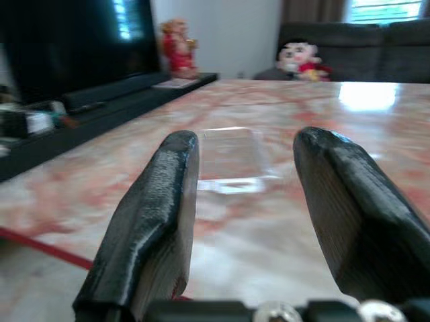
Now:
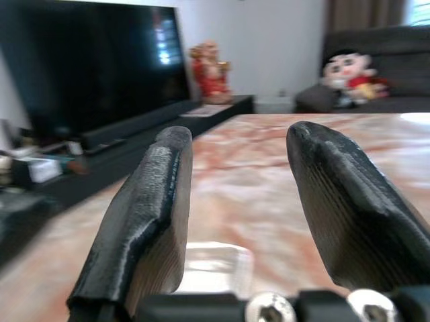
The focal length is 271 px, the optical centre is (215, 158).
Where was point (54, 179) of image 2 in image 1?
[48, 130]
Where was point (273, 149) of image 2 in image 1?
[251, 105]
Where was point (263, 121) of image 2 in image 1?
[237, 89]
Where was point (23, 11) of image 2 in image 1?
out of view
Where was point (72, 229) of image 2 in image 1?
[118, 146]
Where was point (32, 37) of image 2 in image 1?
out of view
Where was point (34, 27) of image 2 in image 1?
out of view
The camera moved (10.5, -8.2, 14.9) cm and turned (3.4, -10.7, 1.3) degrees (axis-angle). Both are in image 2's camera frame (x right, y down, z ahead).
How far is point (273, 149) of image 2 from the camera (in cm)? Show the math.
Same point in image 1: (251, 105)
Lens distortion: small
With the camera's turn undone = (251, 105) rotated by (-3.4, 10.7, -1.3) degrees = (303, 118)
Parallax in y = 118 - 149 = -31 px
Pixels from centre = 118 - 158 = -40 px
Depth = (focal length × move down - pixels from centre × move ahead) / parallax = (271 × (-8.2) - (-40) × 14.9) / (-31) = (-2222.2 - (-596)) / (-31) = -1626.2 / (-31) = 52.5 cm
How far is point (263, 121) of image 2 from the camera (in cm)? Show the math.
Same point in image 1: (237, 89)
Lens distortion: small
With the camera's turn undone = (237, 89) rotated by (-3.4, 10.7, -1.3) degrees = (287, 103)
Parallax in x = 287 - 263 = 24 px
Pixels from centre = 287 - 215 = 72 px
Depth = (focal length × move right - pixels from centre × move ahead) / parallax = (271 × 10.5 - 72 × 14.9) / 24 = (2845.5 - 1072.8) / 24 = 1772.7 / 24 = 73.9 cm
